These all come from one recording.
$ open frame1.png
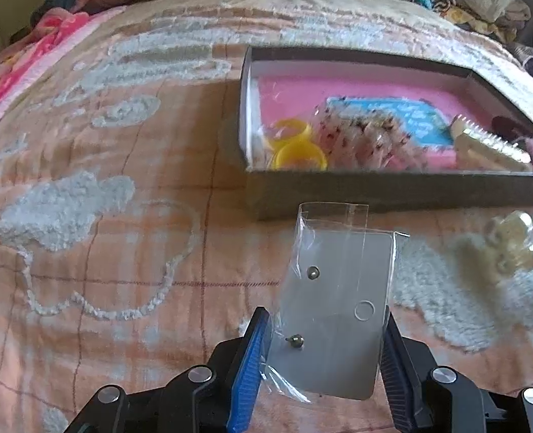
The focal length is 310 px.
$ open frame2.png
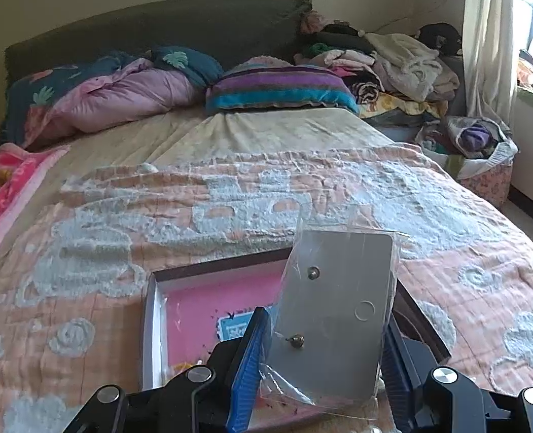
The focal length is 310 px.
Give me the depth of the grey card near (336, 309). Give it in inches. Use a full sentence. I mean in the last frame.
The grey card near (336, 309) sits 4.1 in from the camera.
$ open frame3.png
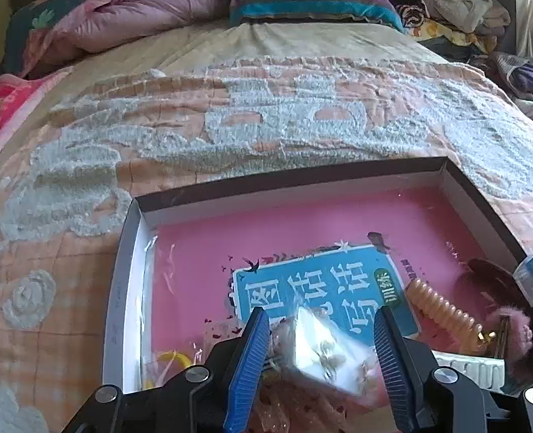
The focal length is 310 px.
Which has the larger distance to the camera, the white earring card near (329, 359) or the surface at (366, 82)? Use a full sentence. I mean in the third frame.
Between the white earring card near (329, 359) and the surface at (366, 82), the greater distance from the camera belongs to the surface at (366, 82).
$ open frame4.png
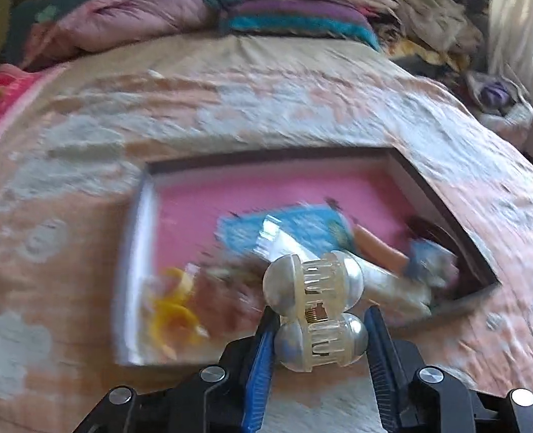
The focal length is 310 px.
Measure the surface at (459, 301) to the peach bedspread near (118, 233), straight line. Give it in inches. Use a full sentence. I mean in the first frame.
Taking depth into account, the surface at (459, 301) and the peach bedspread near (118, 233) are 8.7 in apart.
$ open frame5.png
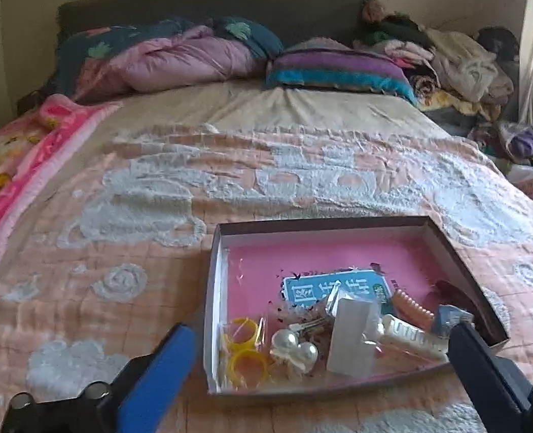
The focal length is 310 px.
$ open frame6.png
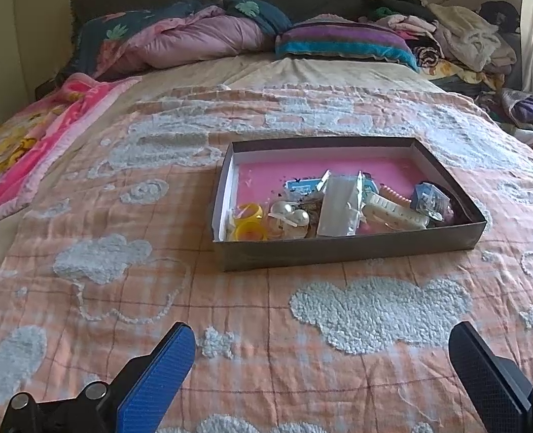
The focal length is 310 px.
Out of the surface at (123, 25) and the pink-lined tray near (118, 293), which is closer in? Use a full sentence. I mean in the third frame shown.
From the camera's viewpoint, the closer of the surface at (123, 25) and the pink-lined tray near (118, 293) is the pink-lined tray near (118, 293).
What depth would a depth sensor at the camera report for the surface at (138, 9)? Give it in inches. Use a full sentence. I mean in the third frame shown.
The camera's distance to the surface at (138, 9) comes out to 34.6 in.
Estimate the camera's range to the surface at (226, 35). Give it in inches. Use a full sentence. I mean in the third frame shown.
Relative to the camera, the surface at (226, 35) sits at a depth of 32.1 in.
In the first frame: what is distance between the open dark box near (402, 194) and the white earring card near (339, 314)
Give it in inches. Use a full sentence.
The 3D distance between the open dark box near (402, 194) and the white earring card near (339, 314) comes to 4.4 in.
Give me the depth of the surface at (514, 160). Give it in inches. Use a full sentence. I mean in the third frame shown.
The camera is separated from the surface at (514, 160) by 13.1 in.
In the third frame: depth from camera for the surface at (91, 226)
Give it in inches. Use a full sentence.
Looking through the camera, the surface at (91, 226) is about 11.3 in away.
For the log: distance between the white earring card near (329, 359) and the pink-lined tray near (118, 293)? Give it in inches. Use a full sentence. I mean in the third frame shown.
In the real scene, the white earring card near (329, 359) and the pink-lined tray near (118, 293) are separated by 5.7 in, point to point.
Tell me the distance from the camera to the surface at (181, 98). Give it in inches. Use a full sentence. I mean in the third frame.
The surface at (181, 98) has a depth from the camera of 18.5 in.
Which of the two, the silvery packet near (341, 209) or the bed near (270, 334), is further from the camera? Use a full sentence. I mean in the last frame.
Depth comparison of the silvery packet near (341, 209) and the bed near (270, 334): the farther is the silvery packet.
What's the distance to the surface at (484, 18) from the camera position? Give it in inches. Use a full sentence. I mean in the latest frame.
Looking through the camera, the surface at (484, 18) is about 55.1 in away.
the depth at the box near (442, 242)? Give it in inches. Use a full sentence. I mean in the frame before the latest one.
The box near (442, 242) is at a depth of 14.9 in.
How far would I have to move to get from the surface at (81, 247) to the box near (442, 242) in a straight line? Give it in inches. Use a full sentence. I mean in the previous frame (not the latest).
Taking depth into account, the surface at (81, 247) and the box near (442, 242) are 20.8 in apart.
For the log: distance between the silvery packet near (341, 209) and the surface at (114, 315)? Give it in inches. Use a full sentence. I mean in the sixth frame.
A string stretched from the silvery packet near (341, 209) to the surface at (114, 315) would measure 10.3 in.
